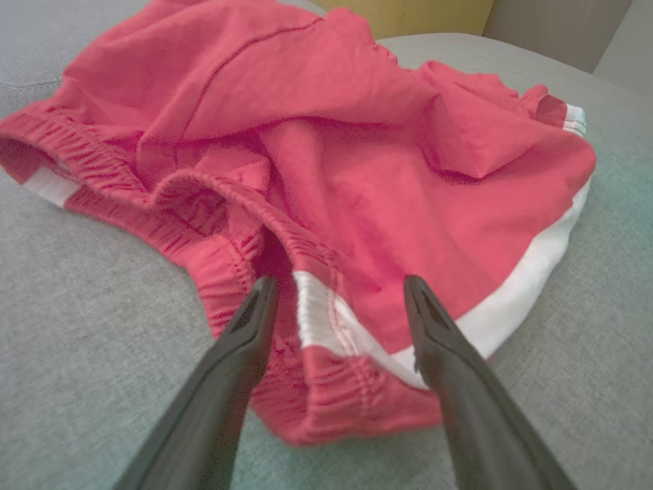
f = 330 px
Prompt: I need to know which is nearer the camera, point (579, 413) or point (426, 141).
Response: That's point (579, 413).

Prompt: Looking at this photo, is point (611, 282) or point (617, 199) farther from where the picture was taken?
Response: point (617, 199)

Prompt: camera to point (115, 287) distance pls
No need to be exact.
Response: Approximately 13 cm.

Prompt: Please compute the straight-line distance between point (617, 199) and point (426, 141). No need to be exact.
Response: Looks like 14 cm.

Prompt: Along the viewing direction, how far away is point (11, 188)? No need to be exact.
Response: It's about 17 cm away.

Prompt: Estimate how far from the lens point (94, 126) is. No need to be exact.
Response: The camera is 15 cm from point (94, 126).

